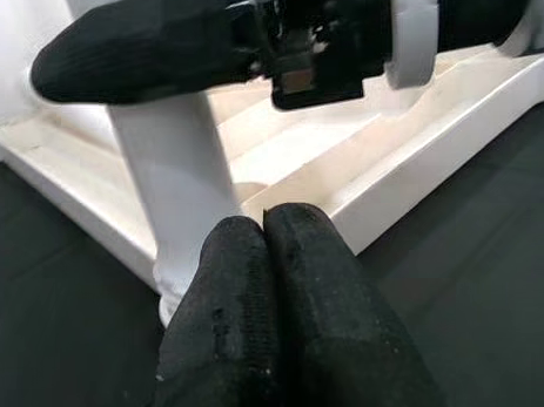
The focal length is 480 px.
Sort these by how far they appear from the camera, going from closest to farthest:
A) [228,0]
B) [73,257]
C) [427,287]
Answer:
[228,0] < [427,287] < [73,257]

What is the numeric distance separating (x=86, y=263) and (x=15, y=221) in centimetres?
11.9

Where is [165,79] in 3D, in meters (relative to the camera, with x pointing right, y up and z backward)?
(-0.027, 0.032, -0.118)

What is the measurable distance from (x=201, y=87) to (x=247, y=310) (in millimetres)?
76

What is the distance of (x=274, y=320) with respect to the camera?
0.066 meters

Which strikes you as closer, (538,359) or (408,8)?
(408,8)

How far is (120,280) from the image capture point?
28.1 cm

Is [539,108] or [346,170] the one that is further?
[539,108]

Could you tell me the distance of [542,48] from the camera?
0.396 ft

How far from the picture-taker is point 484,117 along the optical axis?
0.992 ft

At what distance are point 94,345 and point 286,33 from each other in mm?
197

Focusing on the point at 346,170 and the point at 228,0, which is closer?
the point at 228,0

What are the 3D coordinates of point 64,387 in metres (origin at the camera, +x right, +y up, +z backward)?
(-0.100, -0.089, -0.225)

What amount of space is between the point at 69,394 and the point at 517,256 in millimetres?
223

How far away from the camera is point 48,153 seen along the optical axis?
1.426ft

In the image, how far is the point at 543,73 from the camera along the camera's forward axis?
339mm

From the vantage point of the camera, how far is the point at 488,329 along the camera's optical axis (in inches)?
8.16

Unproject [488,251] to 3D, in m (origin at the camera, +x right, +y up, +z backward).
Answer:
(0.106, -0.023, -0.242)

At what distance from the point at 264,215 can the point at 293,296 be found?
3.6 centimetres

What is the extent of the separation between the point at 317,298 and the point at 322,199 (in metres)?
0.203

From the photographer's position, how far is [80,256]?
0.312 m

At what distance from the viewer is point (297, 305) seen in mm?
68

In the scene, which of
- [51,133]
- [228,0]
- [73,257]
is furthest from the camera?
[51,133]
